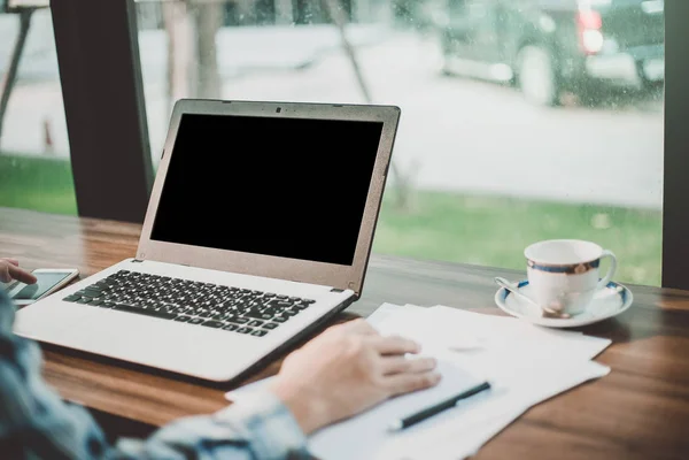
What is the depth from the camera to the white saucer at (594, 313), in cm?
105.9
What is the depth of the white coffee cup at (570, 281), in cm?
101.3
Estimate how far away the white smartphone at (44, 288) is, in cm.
126.9
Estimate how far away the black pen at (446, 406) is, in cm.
81.8
